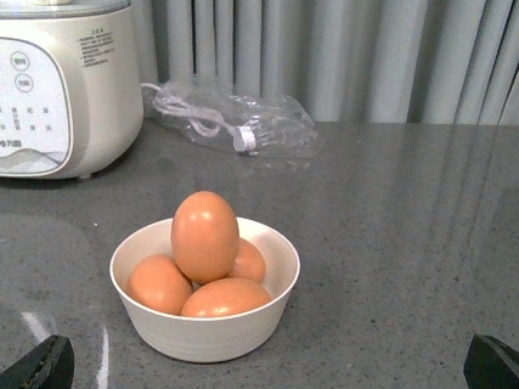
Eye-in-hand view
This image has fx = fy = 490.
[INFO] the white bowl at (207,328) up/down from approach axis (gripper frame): down 10 cm
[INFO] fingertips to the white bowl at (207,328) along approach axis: 13 cm
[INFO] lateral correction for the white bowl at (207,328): left
